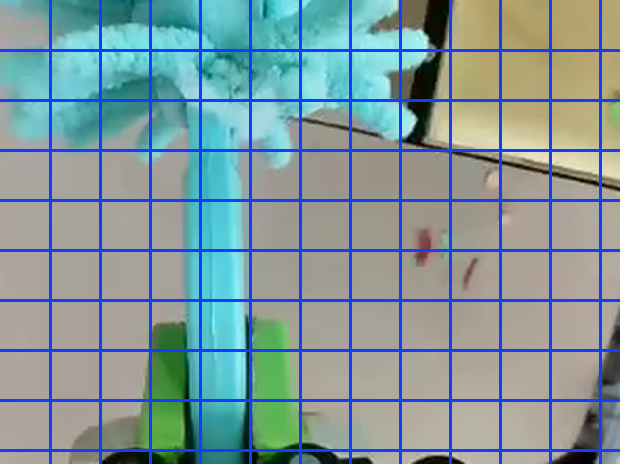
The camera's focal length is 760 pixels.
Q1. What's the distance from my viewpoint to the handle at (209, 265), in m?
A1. 0.124 m

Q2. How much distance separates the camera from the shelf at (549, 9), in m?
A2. 0.364 m

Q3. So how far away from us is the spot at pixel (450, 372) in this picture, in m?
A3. 0.710 m

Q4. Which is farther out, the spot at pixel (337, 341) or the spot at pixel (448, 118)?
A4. the spot at pixel (337, 341)

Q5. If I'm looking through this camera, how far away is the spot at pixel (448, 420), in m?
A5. 0.736 m

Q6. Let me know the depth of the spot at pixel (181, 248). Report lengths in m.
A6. 0.443 m

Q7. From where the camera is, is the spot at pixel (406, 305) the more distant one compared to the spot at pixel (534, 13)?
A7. yep

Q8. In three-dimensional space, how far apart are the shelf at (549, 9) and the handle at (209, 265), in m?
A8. 0.302 m

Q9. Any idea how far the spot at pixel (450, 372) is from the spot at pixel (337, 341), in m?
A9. 0.196 m

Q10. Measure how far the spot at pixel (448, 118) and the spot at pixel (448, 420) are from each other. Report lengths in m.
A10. 0.487 m

